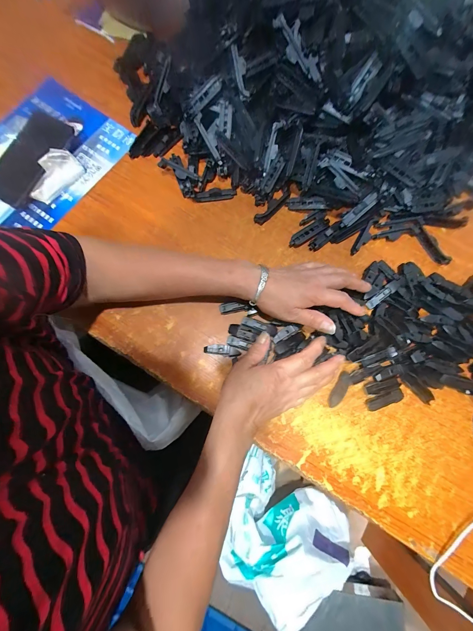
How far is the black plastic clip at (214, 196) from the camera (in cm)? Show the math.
Edge pixels: (192, 197), (236, 192)
Real size ~ 7.3 cm
Size in pixels = sqrt((236 - 192)**2 + (197 - 192)**2) = 44 px
Focal length ~ 260 px
Depth = focal length * real size / size in pixels = 260 * 7.3 / 44 = 43.1 cm
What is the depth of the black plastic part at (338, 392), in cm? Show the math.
Edge pixels: (348, 373), (330, 407)
Real size ~ 5.4 cm
Size in pixels = sqrt((348 - 330)**2 + (407 - 373)**2) = 38 px
Depth = focal length * real size / size in pixels = 260 * 5.4 / 38 = 36.9 cm
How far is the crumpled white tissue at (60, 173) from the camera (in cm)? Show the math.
Edge pixels: (29, 196), (75, 157)
Real size ~ 9.5 cm
Size in pixels = sqrt((75 - 29)**2 + (196 - 157)**2) = 60 px
Depth = focal length * real size / size in pixels = 260 * 9.5 / 60 = 41.2 cm
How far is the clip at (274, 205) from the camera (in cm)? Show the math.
Edge pixels: (289, 190), (256, 223)
Real size ~ 7.7 cm
Size in pixels = sqrt((289 - 256)**2 + (223 - 190)**2) = 47 px
Depth = focal length * real size / size in pixels = 260 * 7.7 / 47 = 42.6 cm
